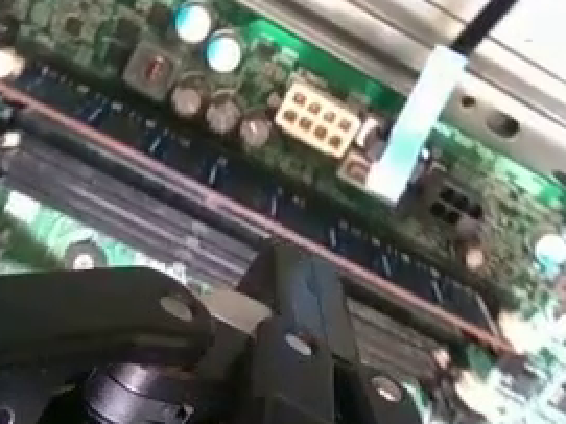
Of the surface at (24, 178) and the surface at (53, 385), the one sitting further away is the surface at (24, 178).
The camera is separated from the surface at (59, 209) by 0.217 m.
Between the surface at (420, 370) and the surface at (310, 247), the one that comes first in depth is the surface at (310, 247).
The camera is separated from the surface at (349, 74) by 0.209 m.
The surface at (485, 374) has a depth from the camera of 0.222 m.
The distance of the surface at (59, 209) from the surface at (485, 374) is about 0.122 m.
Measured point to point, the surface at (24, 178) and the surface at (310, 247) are 0.078 m apart.
